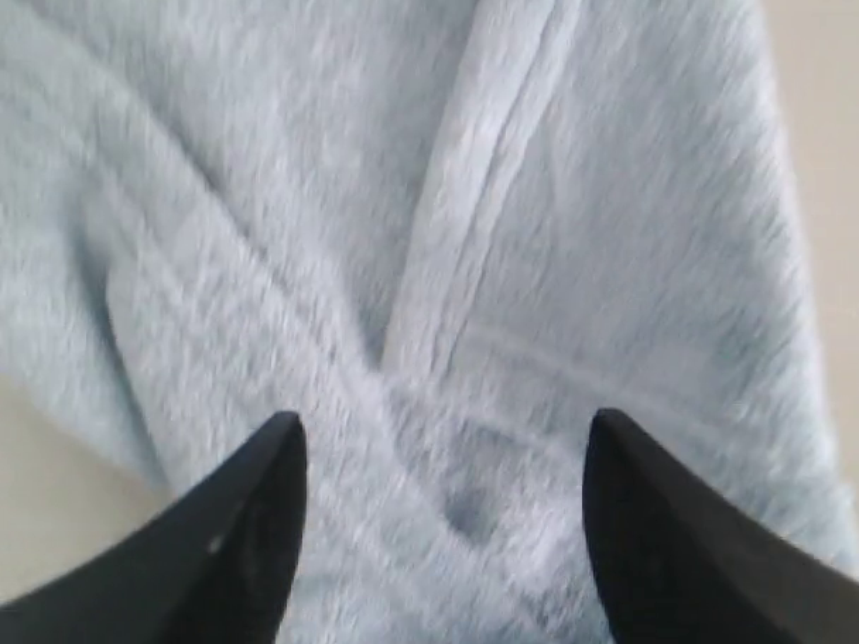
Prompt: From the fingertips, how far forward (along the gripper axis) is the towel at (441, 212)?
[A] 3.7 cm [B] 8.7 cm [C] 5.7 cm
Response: [B] 8.7 cm

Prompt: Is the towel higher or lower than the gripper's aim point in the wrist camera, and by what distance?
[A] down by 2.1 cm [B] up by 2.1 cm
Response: [B] up by 2.1 cm

